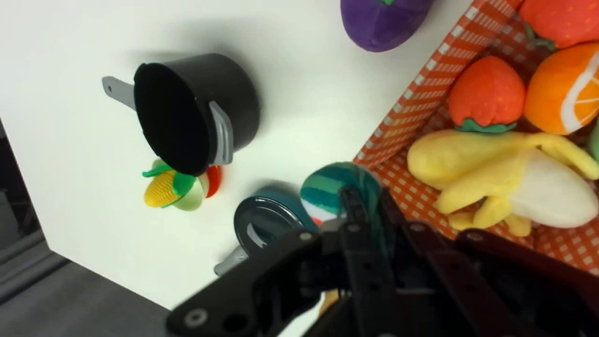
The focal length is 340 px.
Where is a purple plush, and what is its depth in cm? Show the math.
Location: (381, 21)
Edge pixels: (344, 25), (419, 25)
Size in pixels = 419 - 344 = 75 px
Actual size: about 5.4 cm
Distance from the camera = focal length * actual size / size in pixels = 340 * 5.4 / 75 = 24.5 cm
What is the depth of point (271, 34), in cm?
34.0
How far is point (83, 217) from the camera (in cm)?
69.9
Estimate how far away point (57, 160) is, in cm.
64.7
